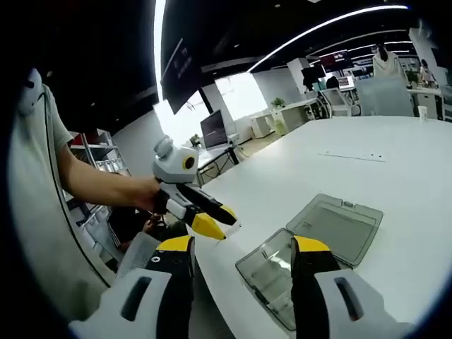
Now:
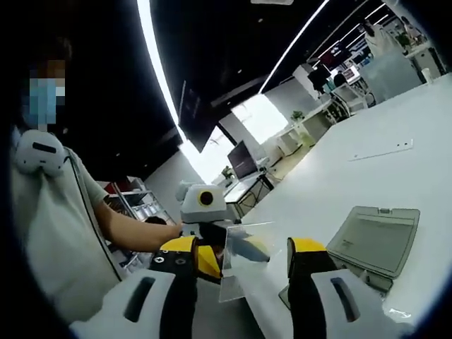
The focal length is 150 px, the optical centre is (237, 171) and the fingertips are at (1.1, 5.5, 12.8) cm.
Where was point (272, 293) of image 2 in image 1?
[228, 261]
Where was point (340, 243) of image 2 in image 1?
[300, 224]
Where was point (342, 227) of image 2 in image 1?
[304, 210]
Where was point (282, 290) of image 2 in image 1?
[240, 260]
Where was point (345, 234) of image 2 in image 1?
[306, 217]
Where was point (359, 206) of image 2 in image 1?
[323, 194]
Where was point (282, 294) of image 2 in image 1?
[239, 264]
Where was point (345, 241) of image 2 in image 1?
[305, 223]
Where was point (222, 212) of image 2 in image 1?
[193, 176]
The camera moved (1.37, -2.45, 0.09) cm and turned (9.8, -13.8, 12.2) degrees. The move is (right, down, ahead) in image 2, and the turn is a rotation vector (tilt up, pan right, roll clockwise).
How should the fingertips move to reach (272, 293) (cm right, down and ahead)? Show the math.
Same point in image 1: (228, 261)
Lens distortion: too large to triangulate
Depth by eye ≈ 24.1 cm
Right of the camera ≈ 7.6 cm
Down from the camera ≈ 26.8 cm
From the fingertips = (right, down, depth) - fingertips = (7.6, 26.8, 24.1) - (1.1, 5.5, 12.8) = (6.5, 21.3, 11.3) cm
Between the fingers? no
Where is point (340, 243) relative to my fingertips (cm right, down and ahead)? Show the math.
Same point in image 1: (300, 224)
Lens distortion: too large to triangulate
Depth by eye ≈ 20.9 cm
Right of the camera ≈ 19.3 cm
Down from the camera ≈ 13.5 cm
From the fingertips = (right, down, depth) - fingertips = (19.3, 13.5, 20.9) - (1.1, 5.5, 12.8) = (18.2, 8.0, 8.1) cm
Between the fingers? no
